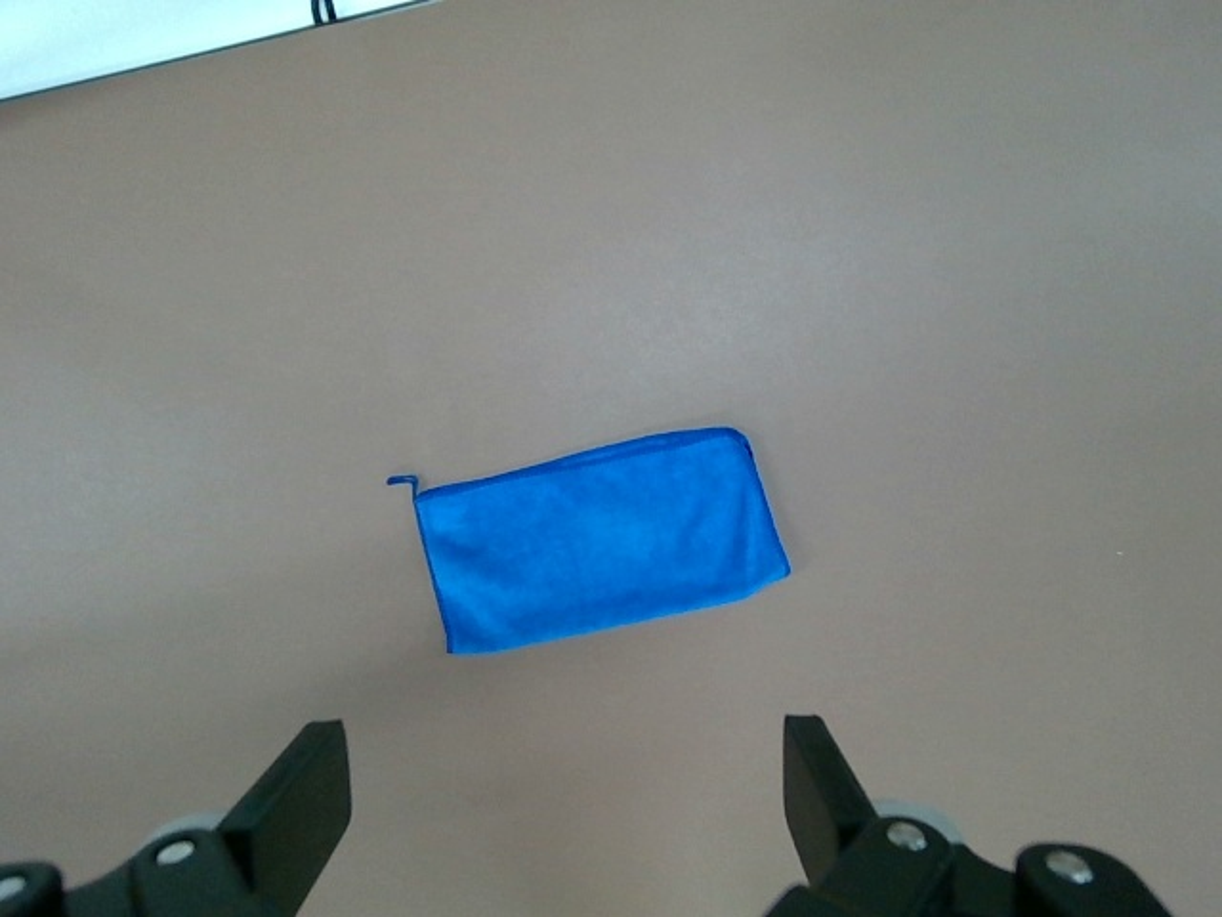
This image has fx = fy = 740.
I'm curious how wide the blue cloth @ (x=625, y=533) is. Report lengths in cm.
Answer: 15 centimetres.
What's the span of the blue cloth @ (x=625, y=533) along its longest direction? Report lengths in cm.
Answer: 29 centimetres.
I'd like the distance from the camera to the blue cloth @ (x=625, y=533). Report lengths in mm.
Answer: 631 millimetres.
